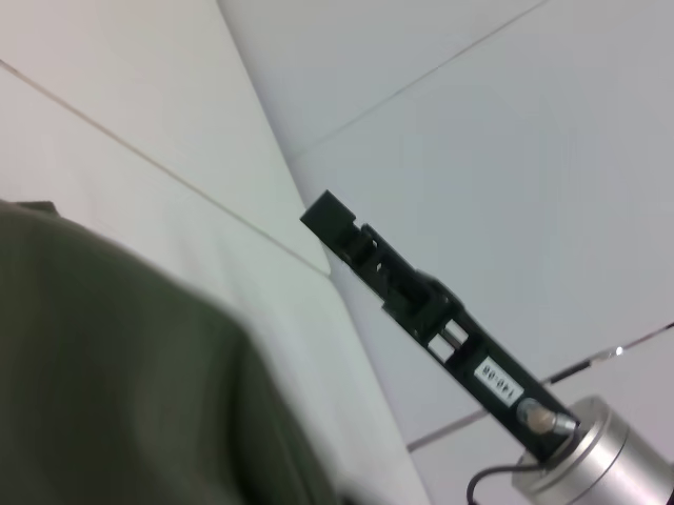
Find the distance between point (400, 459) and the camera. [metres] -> 0.58
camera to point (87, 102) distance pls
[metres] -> 0.37
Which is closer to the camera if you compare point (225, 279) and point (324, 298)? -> point (225, 279)
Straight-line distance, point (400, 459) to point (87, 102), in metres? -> 0.39
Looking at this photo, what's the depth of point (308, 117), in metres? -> 0.76
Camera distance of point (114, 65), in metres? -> 0.43
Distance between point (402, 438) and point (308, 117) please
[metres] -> 0.38
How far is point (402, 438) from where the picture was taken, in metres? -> 0.62
